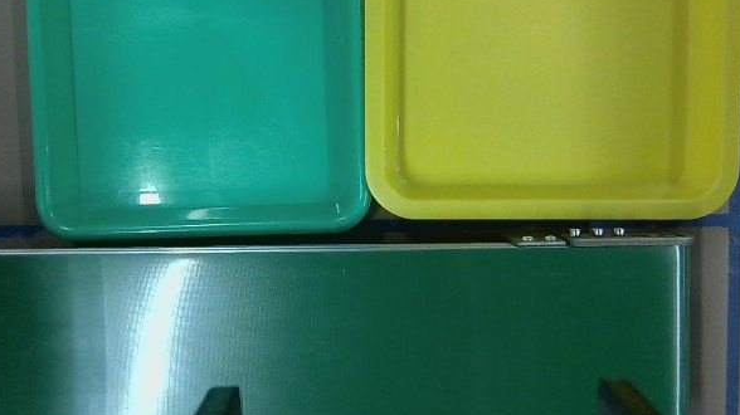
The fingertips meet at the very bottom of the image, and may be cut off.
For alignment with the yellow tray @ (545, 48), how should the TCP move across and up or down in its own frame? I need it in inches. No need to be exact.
5 inches to the right / 5 inches up
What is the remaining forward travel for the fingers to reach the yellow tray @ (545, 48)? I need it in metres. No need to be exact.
0.30 metres
